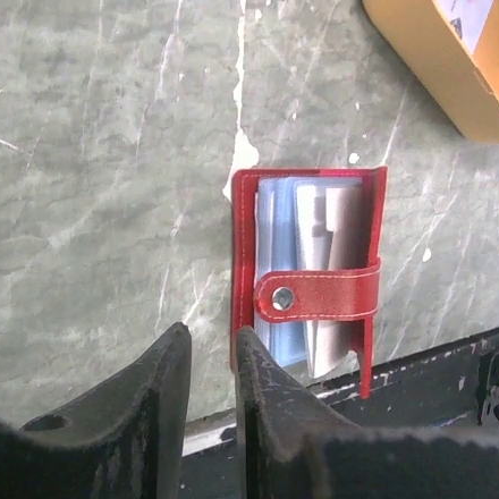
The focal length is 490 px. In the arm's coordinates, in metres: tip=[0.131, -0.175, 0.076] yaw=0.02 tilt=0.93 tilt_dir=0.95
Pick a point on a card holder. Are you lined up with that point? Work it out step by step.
Card holder: at (278, 297)
Spot straight below the gripper: (109, 290)
Gap right in the picture: about 0.050 m
Gap up in the picture: about 0.000 m
Picture right, in the arm's axes = (cos(yaw), sin(yaw)) = (cos(0.02), sin(0.02)) = (1.000, 0.020)
Picture up, in the arm's axes = (-sin(yaw), cos(yaw)) = (-0.020, 1.000)
Move = gap right * picture right + gap up * picture up = 0.050 * (1.000, 0.020) + 0.000 * (-0.020, 1.000) = (0.050, 0.001) m
Target = tip + move = (0.131, -0.175) + (0.050, 0.001) = (0.181, -0.174) m
Length of the move = sqrt(0.050^2 + 0.001^2) = 0.050 m
Lined up (within 0.02 m)? 0.050 >= 0.02, so no
